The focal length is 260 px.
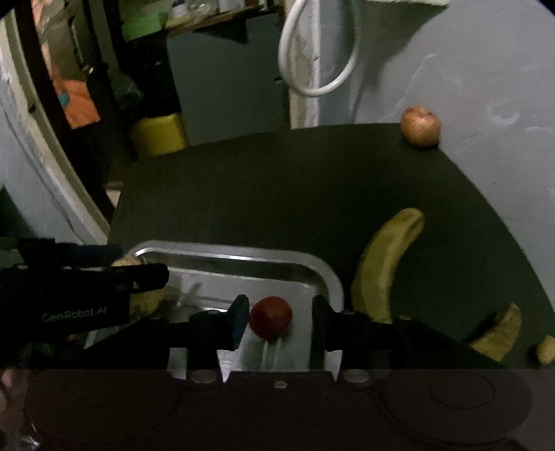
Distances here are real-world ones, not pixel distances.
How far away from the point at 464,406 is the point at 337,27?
0.649 metres

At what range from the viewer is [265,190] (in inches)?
11.28

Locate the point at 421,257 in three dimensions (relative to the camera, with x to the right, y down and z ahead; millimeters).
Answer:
(135, 19, 224)

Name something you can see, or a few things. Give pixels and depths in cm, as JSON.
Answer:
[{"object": "small red fruit", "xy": [271, 317], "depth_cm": 17.1}, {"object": "dark table", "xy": [278, 180], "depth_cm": 29.6}, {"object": "apple", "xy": [420, 127], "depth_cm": 30.3}, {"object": "banana", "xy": [385, 264], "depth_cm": 18.3}, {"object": "metal tray", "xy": [243, 258], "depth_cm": 21.4}]

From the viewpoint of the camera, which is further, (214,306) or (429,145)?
(429,145)

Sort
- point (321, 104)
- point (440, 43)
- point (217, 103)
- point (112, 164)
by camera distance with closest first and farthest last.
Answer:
1. point (440, 43)
2. point (321, 104)
3. point (217, 103)
4. point (112, 164)

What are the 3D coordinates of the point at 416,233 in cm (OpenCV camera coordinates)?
(12.1, -0.4, 21.2)

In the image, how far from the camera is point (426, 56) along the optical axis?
289mm

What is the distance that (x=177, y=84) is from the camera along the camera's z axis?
2.559 feet

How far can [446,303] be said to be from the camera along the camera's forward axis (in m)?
0.193

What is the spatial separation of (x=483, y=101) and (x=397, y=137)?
0.505ft

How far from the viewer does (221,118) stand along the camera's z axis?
95.2 centimetres

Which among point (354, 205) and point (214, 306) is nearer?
point (214, 306)

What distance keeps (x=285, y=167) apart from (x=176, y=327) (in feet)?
0.846

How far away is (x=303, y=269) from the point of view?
207 mm

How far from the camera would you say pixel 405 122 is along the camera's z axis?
32.1cm

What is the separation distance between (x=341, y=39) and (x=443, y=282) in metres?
0.555

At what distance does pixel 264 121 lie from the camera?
1.014 m
